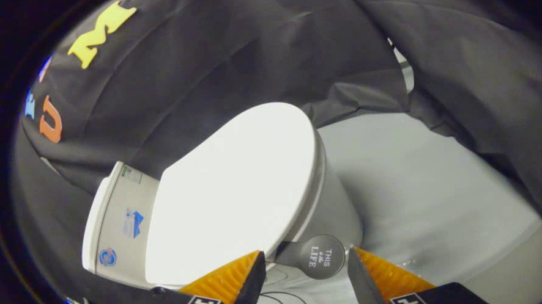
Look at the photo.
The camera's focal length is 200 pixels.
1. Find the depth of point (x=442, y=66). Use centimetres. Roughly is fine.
29 centimetres from the camera.
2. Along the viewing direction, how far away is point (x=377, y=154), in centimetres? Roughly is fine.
The depth is 54 centimetres.
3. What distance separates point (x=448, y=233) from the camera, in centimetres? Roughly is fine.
I'd say 25 centimetres.
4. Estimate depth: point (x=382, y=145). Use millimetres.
It's 558 millimetres away.
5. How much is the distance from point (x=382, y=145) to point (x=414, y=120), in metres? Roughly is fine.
They're about 0.18 metres apart.
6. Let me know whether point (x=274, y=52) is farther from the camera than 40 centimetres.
yep
